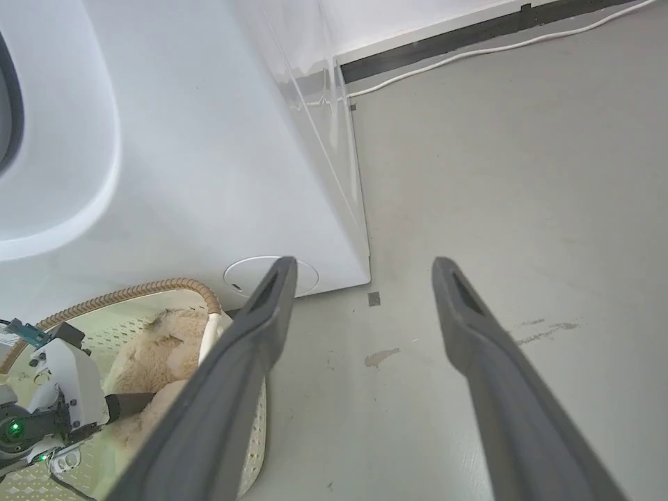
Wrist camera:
Prompt: Find a washer. Give the pixel, then the depth in millimetres.
Response: [188, 173], 276 mm

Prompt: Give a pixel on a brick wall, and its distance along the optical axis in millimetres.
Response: can't see any brick wall

